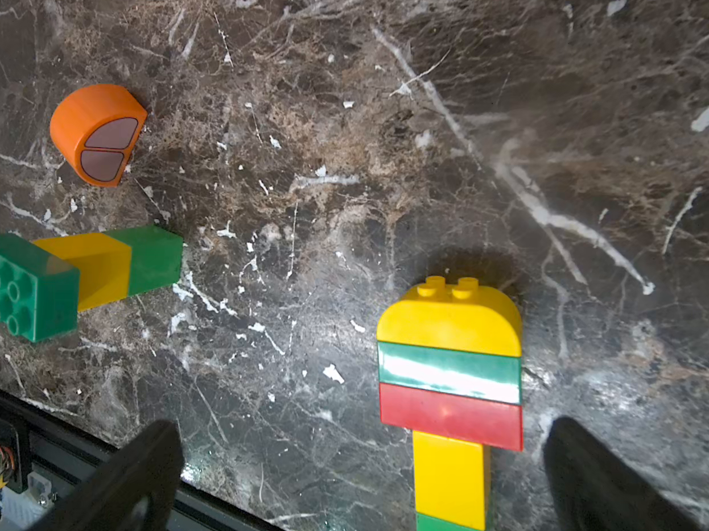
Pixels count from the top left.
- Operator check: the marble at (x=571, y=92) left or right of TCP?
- Right.
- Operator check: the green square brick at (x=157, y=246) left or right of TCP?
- Left.
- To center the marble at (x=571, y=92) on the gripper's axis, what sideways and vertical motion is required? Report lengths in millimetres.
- Right by 89 mm; up by 60 mm.
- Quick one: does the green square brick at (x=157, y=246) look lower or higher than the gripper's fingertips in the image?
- Higher.
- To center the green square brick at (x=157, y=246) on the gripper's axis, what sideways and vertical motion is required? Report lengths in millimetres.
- Left by 139 mm; down by 40 mm.
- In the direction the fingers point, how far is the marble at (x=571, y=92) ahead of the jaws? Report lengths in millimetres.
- 112 mm.
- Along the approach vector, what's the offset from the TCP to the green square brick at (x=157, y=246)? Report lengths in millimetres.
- 158 mm.
